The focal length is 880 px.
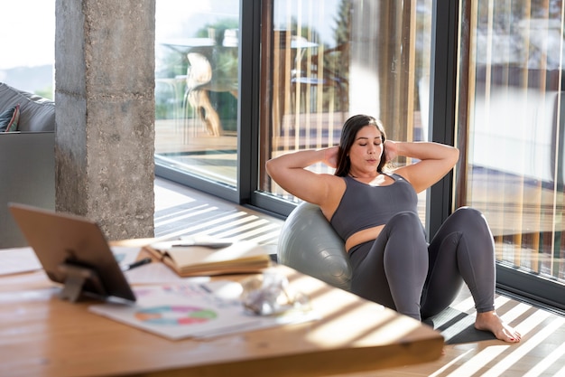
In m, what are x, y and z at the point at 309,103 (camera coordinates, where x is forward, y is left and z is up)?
(6.04, -0.18, 0.59)

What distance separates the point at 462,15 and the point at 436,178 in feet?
3.97

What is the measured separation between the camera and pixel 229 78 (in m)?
6.89

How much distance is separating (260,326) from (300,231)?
218 centimetres

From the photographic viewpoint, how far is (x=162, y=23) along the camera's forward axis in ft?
26.2

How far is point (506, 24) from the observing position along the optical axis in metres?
4.35

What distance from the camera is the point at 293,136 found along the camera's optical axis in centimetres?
626

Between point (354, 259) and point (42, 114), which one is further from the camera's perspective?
point (42, 114)

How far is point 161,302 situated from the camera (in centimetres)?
164

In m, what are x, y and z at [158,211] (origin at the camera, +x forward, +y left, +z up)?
(6.43, 0.91, -0.17)

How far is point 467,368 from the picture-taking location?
3162 mm

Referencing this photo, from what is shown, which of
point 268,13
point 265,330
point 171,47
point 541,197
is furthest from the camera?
point 171,47

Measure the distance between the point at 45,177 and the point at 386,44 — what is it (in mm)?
2146

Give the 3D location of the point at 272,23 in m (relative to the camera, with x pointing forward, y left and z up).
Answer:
(6.42, 0.08, 1.21)

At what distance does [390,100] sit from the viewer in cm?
526

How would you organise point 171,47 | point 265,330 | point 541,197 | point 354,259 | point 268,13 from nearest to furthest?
1. point 265,330
2. point 354,259
3. point 541,197
4. point 268,13
5. point 171,47

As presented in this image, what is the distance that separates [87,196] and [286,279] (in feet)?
7.51

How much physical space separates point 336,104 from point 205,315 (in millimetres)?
4289

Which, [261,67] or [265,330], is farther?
[261,67]

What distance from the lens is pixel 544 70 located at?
4156 millimetres

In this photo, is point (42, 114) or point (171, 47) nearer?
point (42, 114)

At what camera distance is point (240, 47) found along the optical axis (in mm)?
6602

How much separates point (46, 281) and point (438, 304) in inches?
84.1
